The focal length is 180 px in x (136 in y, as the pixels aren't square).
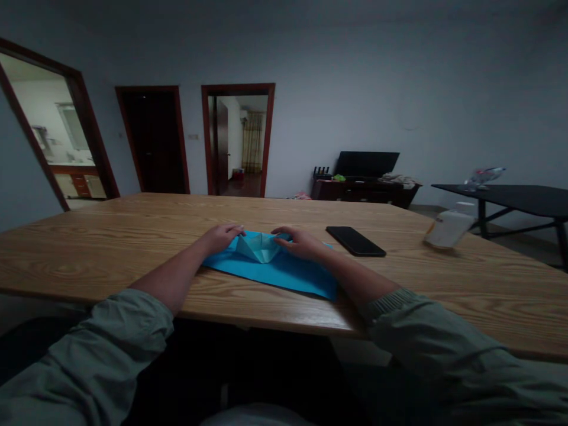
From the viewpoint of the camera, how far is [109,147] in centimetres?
171.3

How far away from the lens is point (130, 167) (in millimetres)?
2135

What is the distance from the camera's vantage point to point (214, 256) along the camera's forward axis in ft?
1.306

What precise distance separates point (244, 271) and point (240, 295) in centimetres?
6.5

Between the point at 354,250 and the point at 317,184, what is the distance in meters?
2.125

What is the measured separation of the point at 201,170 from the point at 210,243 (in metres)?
2.412

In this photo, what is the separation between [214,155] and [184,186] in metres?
0.738

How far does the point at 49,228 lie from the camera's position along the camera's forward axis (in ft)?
1.318

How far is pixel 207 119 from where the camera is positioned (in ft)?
7.092

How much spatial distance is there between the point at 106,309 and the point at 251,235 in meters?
0.293

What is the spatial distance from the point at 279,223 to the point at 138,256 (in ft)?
1.379

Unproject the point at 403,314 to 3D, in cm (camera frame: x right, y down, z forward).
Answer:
(14.1, 16.5, 26.9)

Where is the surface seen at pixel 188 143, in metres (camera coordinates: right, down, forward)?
(-1.201, -1.183, 2.130)

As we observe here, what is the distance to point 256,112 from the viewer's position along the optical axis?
4457 millimetres

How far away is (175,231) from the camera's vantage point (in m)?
0.488

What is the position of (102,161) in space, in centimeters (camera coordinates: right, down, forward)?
(-206.3, -79.4, 171.2)

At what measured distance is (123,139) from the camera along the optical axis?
1935 mm

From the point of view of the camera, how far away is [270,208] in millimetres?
781
